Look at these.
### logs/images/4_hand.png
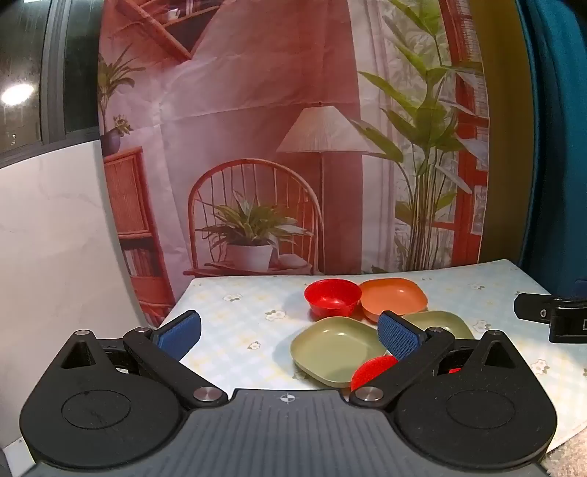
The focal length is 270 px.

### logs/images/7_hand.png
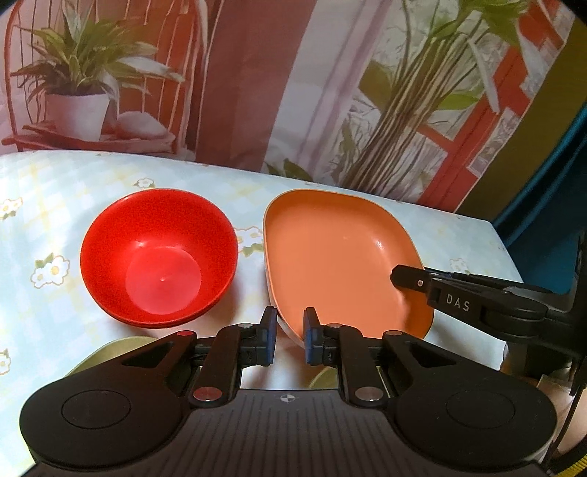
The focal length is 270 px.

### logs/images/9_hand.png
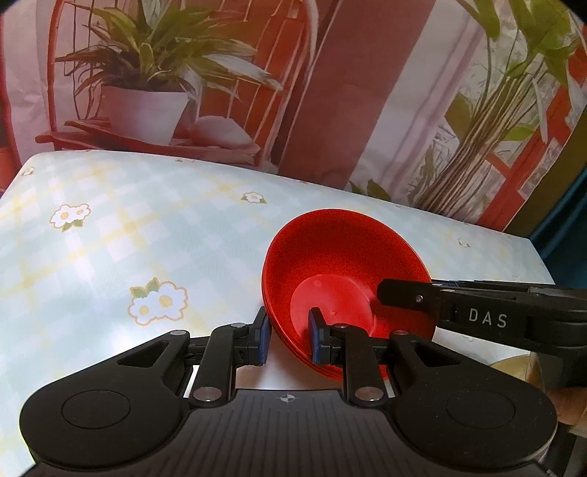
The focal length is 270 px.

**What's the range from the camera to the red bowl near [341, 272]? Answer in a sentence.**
It's about 20.9 centimetres away.

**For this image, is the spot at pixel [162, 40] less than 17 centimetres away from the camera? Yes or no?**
no

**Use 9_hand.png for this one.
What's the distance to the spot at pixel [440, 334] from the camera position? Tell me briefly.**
23.0 centimetres, roughly.

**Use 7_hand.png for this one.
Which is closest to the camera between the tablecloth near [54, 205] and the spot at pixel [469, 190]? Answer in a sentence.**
The tablecloth near [54, 205] is the nearer one.

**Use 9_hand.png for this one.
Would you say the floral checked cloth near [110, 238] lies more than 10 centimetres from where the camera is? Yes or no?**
yes

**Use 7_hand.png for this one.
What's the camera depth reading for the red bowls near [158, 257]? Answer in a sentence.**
It's 21.0 centimetres away.

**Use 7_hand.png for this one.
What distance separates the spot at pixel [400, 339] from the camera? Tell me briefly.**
About 8.6 centimetres.

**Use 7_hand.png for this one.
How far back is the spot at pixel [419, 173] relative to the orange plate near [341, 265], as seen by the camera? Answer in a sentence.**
It's 18.6 centimetres farther away.

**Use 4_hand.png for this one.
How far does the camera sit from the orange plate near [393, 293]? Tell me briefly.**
Close to 57.9 centimetres.

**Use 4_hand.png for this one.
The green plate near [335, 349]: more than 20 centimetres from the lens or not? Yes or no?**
yes

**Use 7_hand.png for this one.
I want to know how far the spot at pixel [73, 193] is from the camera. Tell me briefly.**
Looks like 23.8 centimetres.

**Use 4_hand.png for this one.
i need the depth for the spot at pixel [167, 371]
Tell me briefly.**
Approximately 6.8 centimetres.

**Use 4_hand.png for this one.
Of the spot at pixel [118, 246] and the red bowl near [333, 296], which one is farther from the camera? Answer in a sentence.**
I think the spot at pixel [118, 246].

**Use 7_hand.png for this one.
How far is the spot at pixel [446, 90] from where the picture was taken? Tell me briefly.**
Estimated at 29.2 centimetres.

